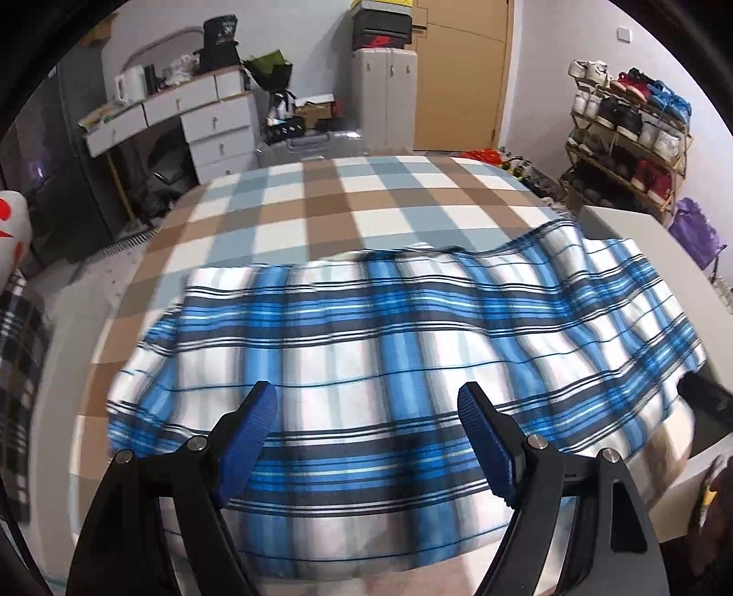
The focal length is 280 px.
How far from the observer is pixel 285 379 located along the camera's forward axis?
15.8cm

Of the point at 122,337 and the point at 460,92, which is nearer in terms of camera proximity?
the point at 122,337

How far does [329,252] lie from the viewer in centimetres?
26.8

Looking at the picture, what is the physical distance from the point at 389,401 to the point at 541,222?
1.188 feet

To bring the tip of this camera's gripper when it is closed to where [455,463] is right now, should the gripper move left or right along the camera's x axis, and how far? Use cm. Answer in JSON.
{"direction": "right", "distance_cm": 4.7}

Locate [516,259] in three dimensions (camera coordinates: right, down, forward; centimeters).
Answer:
(14.2, -4.9, 23.7)

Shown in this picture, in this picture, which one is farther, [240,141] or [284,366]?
[240,141]

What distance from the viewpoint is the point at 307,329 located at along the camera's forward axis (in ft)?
0.59

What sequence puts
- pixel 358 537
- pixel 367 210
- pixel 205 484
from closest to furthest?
1. pixel 205 484
2. pixel 358 537
3. pixel 367 210

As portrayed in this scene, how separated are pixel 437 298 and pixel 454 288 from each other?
2.0cm

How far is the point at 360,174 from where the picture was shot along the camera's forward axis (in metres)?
0.41

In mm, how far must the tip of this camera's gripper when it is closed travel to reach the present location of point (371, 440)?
34

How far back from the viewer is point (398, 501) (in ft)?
0.39

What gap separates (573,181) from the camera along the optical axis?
1076 millimetres

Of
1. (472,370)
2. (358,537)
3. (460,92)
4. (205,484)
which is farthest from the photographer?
(460,92)

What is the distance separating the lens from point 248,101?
91.9 centimetres

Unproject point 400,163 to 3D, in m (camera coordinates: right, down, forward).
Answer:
(0.061, -0.263, 0.451)

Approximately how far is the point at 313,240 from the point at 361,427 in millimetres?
202

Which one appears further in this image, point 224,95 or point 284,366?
point 224,95

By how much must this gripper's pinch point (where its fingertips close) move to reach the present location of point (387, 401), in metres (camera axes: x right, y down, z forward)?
(0.012, 0.014, 0.019)

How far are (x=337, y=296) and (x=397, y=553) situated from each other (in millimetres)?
162

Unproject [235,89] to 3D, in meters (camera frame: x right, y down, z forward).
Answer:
(-0.587, -1.001, 0.875)

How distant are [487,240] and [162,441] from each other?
35.1cm

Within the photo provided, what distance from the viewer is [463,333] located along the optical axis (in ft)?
0.57

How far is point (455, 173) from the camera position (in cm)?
43.4

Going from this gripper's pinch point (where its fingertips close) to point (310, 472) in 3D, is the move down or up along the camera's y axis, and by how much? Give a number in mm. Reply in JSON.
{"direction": "down", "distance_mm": 48}

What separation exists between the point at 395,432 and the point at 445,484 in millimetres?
40
